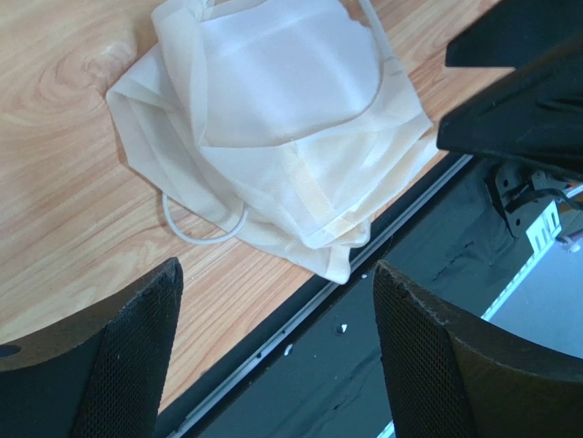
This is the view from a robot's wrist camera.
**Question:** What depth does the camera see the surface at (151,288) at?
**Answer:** 0.113 meters

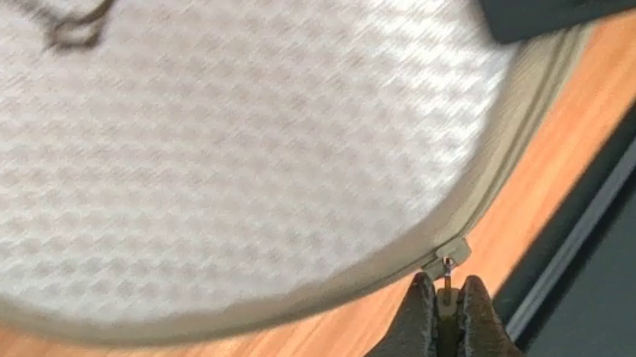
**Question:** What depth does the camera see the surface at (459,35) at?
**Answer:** 0.135 meters

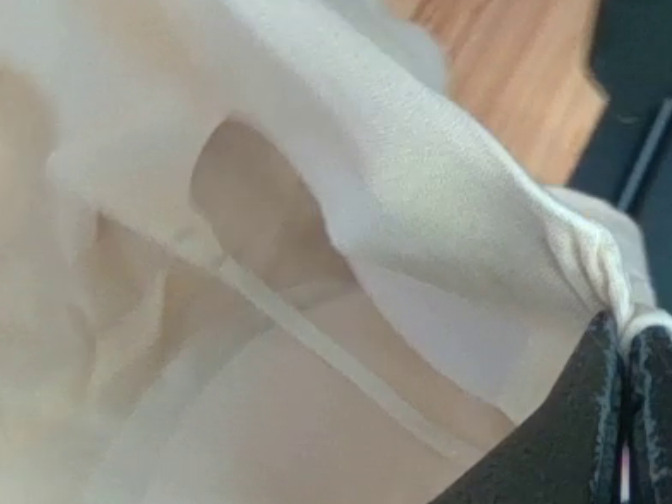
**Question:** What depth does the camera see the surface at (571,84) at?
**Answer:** 0.366 meters

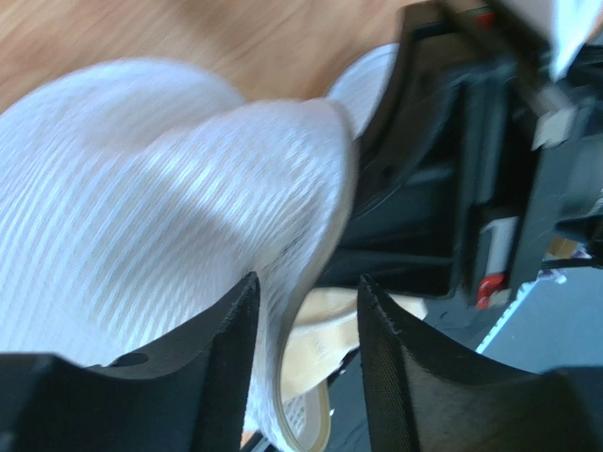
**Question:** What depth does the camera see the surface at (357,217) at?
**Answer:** 0.149 meters

